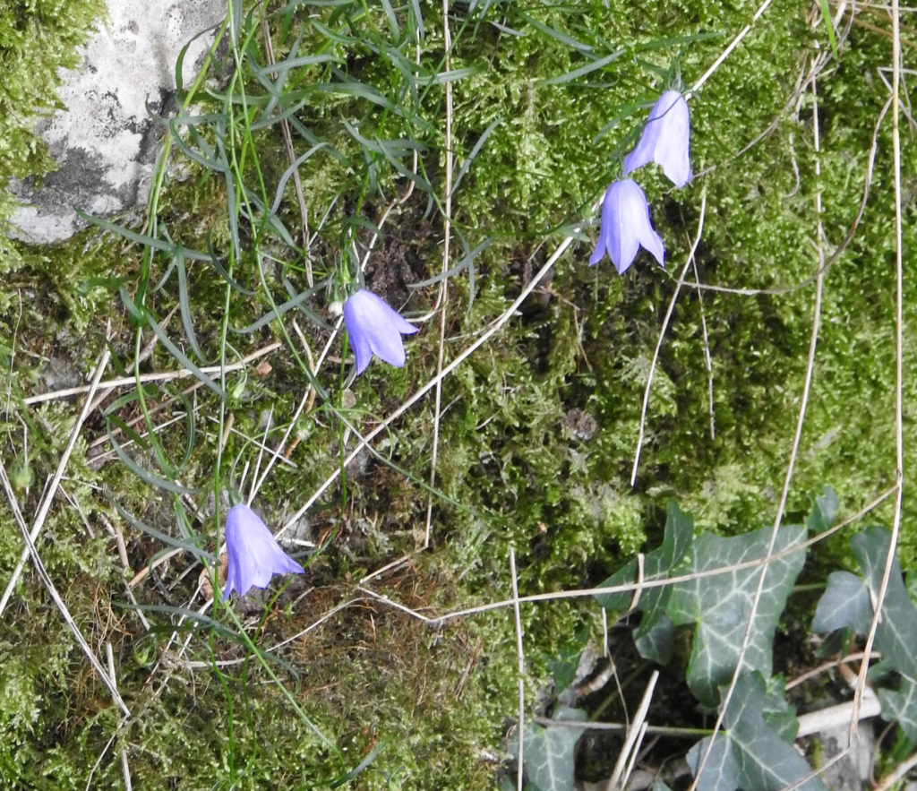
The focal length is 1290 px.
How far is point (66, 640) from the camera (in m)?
0.272
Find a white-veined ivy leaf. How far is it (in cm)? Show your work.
Pixel: (732, 605)
Edges: (696, 697), (766, 528)
Size in the image = sqrt((766 - 696)^2 + (697 - 528)^2) = 183 px
Physical size: about 4.3 cm
Depth = focal length * physical size / size in the image = 1290 * 4.3 / 183 = 30.3 cm
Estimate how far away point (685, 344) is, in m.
0.302
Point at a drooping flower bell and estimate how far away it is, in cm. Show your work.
Pixel: (665, 140)
Edges: (662, 171), (673, 90)
Size in the image = sqrt((673 - 662)^2 + (171 - 90)^2) = 82 px
Physical size: about 1.6 cm
Depth = focal length * physical size / size in the image = 1290 * 1.6 / 82 = 25.2 cm
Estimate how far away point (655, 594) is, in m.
0.298
